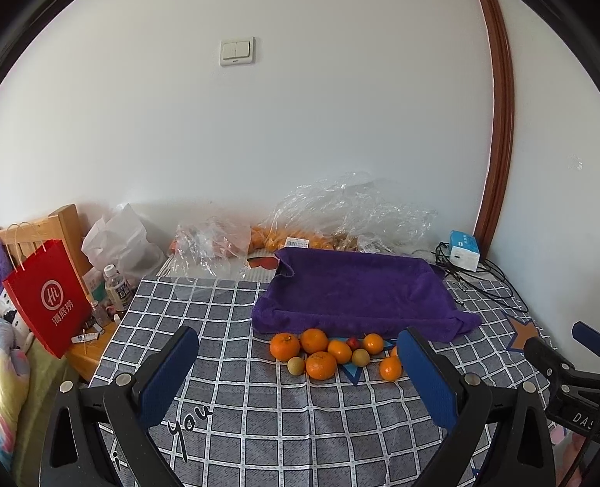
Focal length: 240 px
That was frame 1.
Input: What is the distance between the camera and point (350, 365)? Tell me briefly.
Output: 11.9 inches from the camera.
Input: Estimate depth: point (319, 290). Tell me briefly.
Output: The camera is 17.6 inches from point (319, 290).
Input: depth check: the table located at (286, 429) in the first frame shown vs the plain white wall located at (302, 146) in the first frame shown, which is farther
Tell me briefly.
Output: The plain white wall, it's more distant.
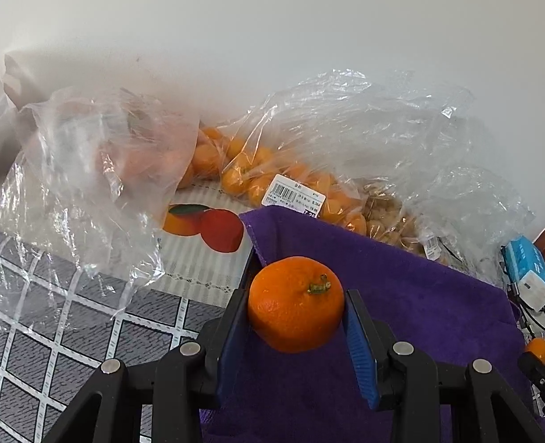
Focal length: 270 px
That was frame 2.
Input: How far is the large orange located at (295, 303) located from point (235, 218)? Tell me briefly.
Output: 7.0 inches
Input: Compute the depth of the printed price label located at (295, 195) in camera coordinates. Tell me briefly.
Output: Roughly 10.7 inches.
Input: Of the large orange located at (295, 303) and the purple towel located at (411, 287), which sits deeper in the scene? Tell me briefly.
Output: The purple towel is further.
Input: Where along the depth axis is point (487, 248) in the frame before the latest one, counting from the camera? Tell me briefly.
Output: Its depth is about 25.0 inches.
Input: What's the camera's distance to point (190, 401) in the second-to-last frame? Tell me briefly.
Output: The depth is 9.0 inches.
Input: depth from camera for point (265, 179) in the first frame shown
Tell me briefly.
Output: Somewhere near 23.7 inches.
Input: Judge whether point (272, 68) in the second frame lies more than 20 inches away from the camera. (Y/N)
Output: N
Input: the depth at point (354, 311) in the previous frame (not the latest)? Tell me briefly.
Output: About 15.6 inches.
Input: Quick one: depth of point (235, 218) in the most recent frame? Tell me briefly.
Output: Around 10.5 inches.
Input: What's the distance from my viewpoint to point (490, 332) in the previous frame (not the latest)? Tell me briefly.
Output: The depth is 12.9 inches.
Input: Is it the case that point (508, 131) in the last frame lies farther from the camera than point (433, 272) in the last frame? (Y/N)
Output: Y
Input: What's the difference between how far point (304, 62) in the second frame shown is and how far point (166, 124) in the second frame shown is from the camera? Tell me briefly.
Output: 1.5 inches, approximately.
